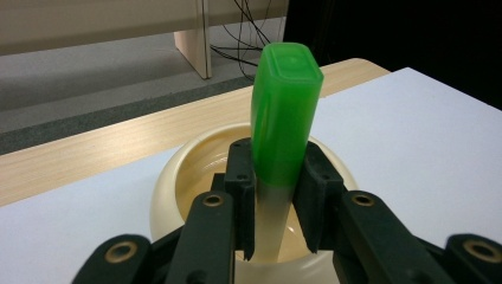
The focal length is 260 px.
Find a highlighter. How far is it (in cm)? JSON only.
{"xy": [290, 77], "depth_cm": 7.1}
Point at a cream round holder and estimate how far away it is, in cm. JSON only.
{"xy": [198, 161], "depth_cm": 14.6}
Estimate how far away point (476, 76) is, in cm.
79.6
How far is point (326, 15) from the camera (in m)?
1.22
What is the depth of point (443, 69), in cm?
87.2
